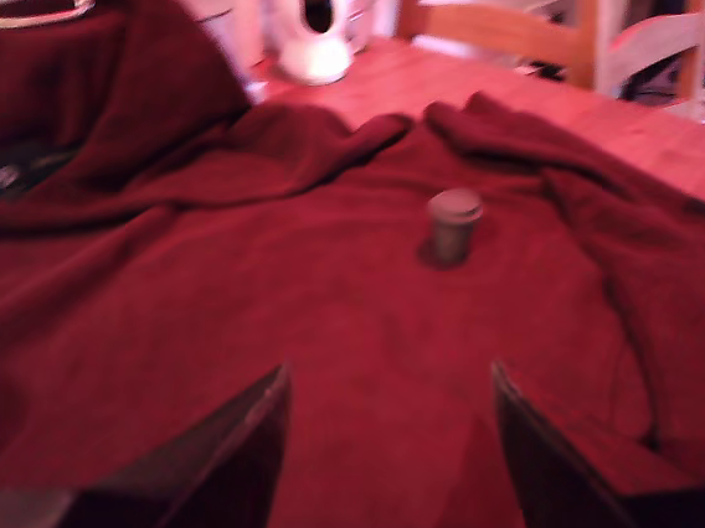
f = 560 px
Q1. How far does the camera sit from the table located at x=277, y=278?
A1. 36.7 centimetres

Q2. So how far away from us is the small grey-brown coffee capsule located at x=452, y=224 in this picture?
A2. 35.9 centimetres

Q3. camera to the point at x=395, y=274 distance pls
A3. 37.0 centimetres

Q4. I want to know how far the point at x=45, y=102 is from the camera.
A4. 39.2 centimetres

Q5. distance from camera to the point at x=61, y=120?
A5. 40.4 centimetres

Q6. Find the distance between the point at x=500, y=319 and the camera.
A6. 33.5 centimetres

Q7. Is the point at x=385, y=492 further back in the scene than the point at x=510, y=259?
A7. no

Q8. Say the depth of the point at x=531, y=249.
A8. 38.8 centimetres

